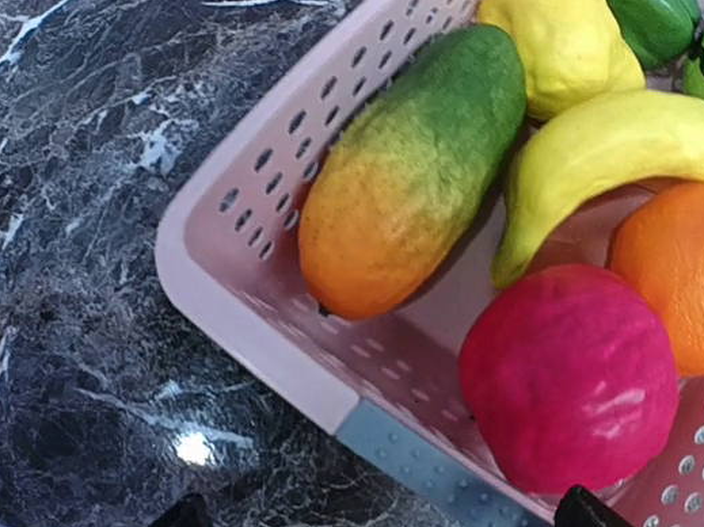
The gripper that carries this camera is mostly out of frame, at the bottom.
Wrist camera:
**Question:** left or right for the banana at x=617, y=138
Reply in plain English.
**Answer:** To reach the banana at x=617, y=138, the hand has to go right.

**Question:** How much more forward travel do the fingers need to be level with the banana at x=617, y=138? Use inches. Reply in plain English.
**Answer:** Counting only the direction the gripper points, the banana at x=617, y=138 is ahead of the jaw tips by 3.2 in.

